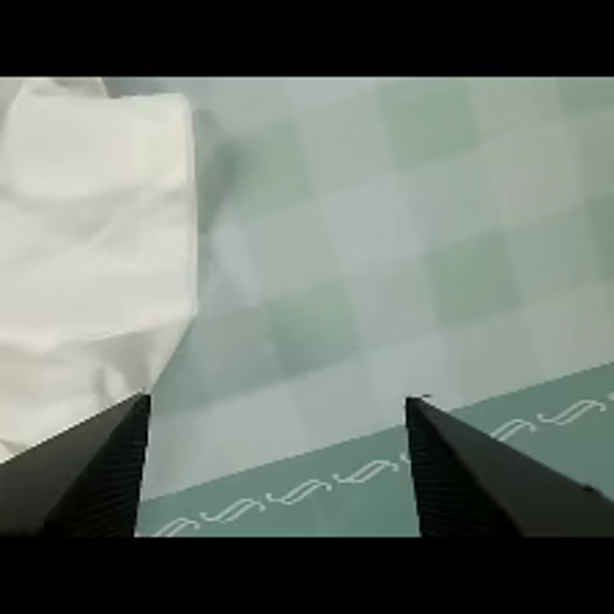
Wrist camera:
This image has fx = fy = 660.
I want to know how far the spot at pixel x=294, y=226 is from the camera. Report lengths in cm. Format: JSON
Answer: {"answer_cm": 31.3}
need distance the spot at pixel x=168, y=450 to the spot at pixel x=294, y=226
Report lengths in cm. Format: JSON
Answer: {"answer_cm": 12.8}
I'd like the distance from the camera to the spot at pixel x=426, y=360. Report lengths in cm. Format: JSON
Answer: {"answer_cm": 32.1}
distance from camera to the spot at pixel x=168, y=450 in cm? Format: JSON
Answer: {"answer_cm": 32.9}
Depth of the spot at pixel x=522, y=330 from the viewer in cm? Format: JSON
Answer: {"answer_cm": 31.9}
